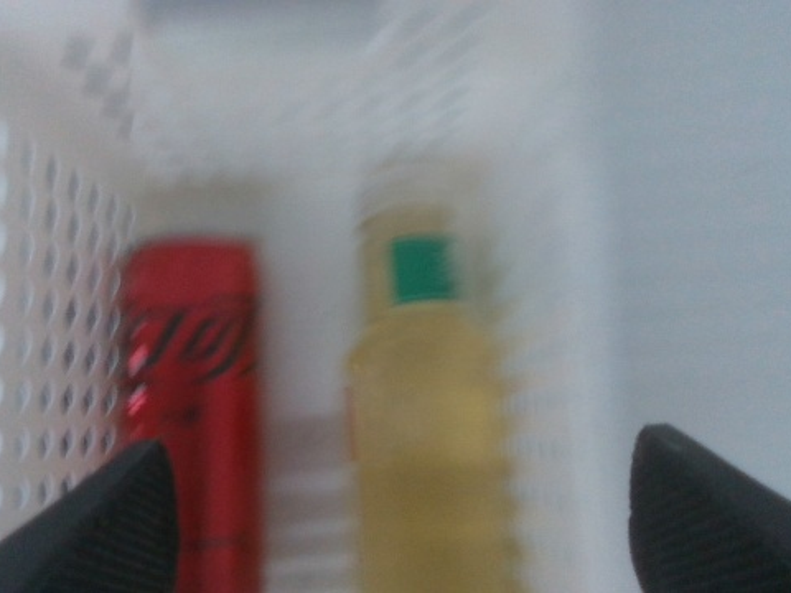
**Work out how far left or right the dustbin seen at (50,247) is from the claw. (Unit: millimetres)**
116 to the left

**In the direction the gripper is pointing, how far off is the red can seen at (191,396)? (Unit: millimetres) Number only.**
131

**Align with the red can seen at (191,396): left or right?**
left

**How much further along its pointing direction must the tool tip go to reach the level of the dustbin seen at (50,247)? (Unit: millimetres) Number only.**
146

